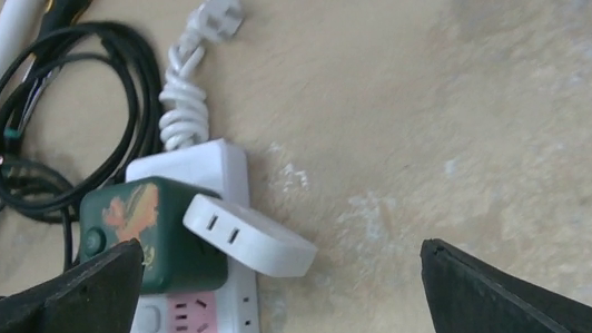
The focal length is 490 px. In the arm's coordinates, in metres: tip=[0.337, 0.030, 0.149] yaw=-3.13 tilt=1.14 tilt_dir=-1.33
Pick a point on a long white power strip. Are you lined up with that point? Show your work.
Long white power strip: pixel (201, 325)
Going straight down, the gripper lands at: (394, 267)
Error right in the image ≈ -0.103 m
Error up in the image ≈ -0.031 m
Image right, in the arm's axes = (cos(yaw), sin(yaw)) = (cos(-3.13), sin(-3.13)) = (-1.000, -0.012)
Image up, in the arm's axes = (-sin(yaw), cos(yaw)) = (0.012, -1.000)
Move = error right * image right + error up * image up = -0.103 * (-1.000, -0.012) + (-0.031) * (0.012, -1.000) = (0.103, 0.032) m
Goal = tip + move = (0.337, 0.030) + (0.103, 0.032) = (0.440, 0.062) m
Distance to move = sqrt(0.103^2 + 0.032^2) = 0.108 m
Lined up (within 0.02 m)? 0.108 >= 0.02, so no
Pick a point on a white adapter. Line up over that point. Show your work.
White adapter: pixel (250, 237)
Going straight down, the gripper lands at: (394, 267)
Error right in the image ≈ -0.042 m
Error up in the image ≈ 0.010 m
Image right, in the arm's axes = (cos(yaw), sin(yaw)) = (cos(-3.13), sin(-3.13)) = (-1.000, -0.012)
Image up, in the arm's axes = (-sin(yaw), cos(yaw)) = (0.012, -1.000)
Move = error right * image right + error up * image up = -0.042 * (-1.000, -0.012) + 0.010 * (0.012, -1.000) = (0.042, -0.009) m
Goal = tip + move = (0.337, 0.030) + (0.042, -0.009) = (0.379, 0.021) m
Distance to move = sqrt(0.042^2 + (-0.009)^2) = 0.043 m
Lined up to begin with (within 0.02 m)? 0.043 >= 0.02, so no
